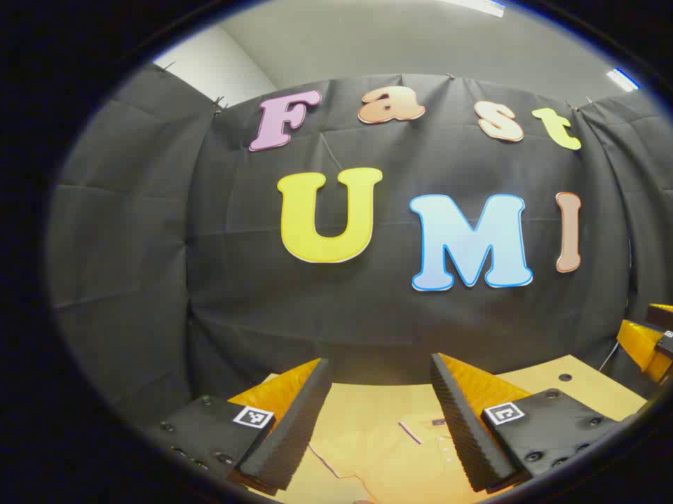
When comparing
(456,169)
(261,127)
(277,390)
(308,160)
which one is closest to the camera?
(277,390)

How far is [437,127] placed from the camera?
700 millimetres

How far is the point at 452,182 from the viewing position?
2.149 feet

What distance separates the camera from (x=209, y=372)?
0.794 metres

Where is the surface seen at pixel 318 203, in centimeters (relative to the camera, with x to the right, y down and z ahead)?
(-6.7, -19.3, 77.2)

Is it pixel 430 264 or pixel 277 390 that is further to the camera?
pixel 430 264

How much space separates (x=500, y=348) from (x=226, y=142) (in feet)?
5.282

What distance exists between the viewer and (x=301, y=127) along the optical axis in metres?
0.873

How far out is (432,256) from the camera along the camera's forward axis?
62.6 centimetres

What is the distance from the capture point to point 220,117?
106.0cm

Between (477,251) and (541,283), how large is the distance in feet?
0.950

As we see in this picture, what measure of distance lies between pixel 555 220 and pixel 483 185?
330 millimetres

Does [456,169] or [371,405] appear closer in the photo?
[371,405]

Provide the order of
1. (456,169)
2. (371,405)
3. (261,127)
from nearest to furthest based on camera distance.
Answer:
(371,405), (456,169), (261,127)

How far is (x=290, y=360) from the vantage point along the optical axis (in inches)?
27.53

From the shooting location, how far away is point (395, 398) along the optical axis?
0.526m

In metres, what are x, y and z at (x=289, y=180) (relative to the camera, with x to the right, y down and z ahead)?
(-0.188, -0.306, 0.802)

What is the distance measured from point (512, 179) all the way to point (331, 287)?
0.780 metres

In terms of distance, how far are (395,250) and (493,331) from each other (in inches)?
17.49

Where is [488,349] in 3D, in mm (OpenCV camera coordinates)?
(477, 369, 540)

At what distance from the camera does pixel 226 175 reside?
91.1 centimetres

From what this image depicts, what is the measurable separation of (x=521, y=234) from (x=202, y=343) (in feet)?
4.474
